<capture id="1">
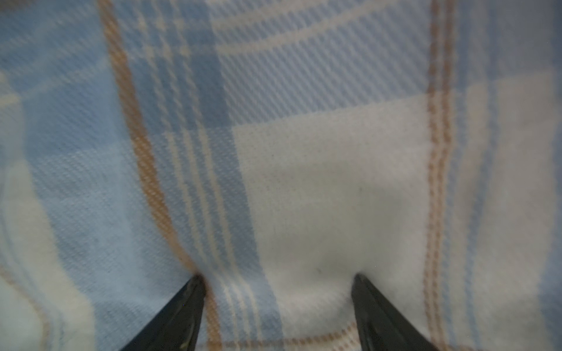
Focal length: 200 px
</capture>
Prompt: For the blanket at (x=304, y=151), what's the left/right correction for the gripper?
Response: Right: 10 mm.

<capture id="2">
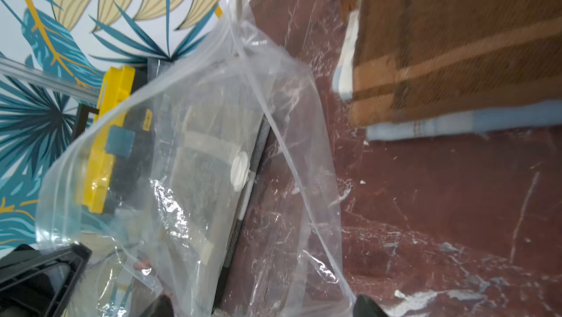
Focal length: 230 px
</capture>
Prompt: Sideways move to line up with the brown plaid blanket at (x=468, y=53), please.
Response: Right: 135 mm.

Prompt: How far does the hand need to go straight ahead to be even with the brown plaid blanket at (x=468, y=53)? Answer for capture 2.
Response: 105 mm.

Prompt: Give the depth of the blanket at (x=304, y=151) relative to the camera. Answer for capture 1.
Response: 72 mm.

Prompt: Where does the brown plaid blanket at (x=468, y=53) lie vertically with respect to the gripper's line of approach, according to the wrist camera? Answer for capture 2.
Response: Up: 88 mm.

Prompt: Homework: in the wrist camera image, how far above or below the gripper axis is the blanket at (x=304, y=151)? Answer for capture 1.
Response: Up: 62 mm.

